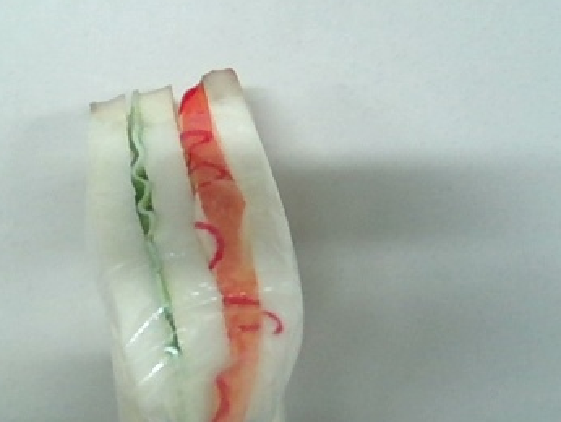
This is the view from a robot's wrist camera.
**The sandwich at 196,279: less than 0.2 m from camera?**
yes

**The tray at 514,164: less than 0.3 m from camera?**
yes

**The point at 36,234: less than 0.4 m from camera?**
yes

**The point at 509,166: less than 0.2 m from camera?**
no

**The point at 49,15: less than 0.1 m from camera?**
no

**The point at 477,17: less than 0.4 m from camera?**
yes

**Is it more than 0.1 m from the camera to the point at 96,400?**
yes

**what is distance between the sandwich at 196,279 and the tray at 514,164**
0.158 m

